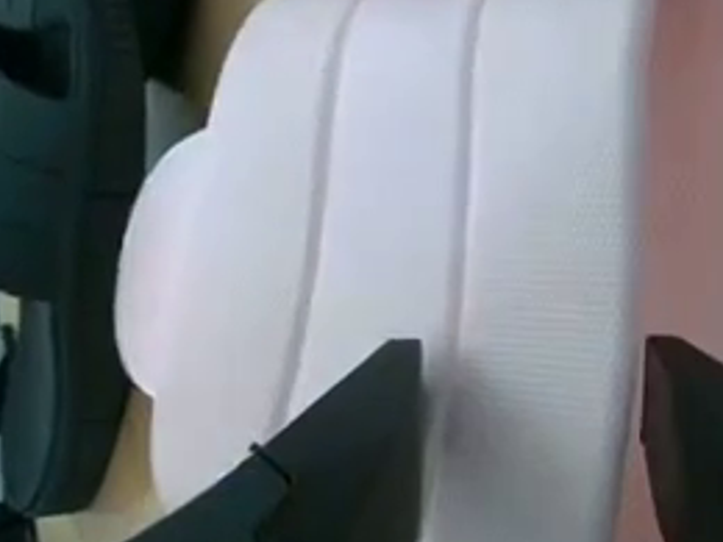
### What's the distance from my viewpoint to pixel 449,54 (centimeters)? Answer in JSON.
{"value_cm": 11.3}

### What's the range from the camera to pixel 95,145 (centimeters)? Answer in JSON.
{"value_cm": 29.3}

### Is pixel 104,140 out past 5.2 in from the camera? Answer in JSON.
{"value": true}

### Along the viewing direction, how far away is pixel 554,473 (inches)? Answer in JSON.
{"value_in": 3.8}

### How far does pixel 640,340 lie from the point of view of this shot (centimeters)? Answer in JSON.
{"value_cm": 9.2}

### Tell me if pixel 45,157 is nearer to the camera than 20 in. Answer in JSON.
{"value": true}

